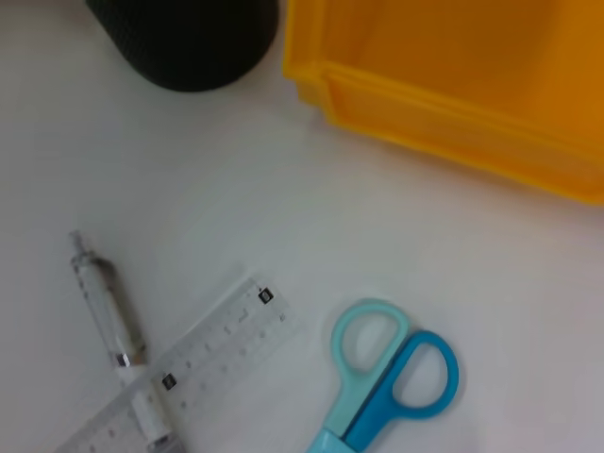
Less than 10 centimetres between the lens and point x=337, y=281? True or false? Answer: False.
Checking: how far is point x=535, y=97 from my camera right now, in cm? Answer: It's 25.2 centimetres away.
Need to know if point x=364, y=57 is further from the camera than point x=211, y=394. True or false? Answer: True.
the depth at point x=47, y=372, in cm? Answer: That's 23.9 centimetres.
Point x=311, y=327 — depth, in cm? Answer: Somewhere near 23.4 centimetres.
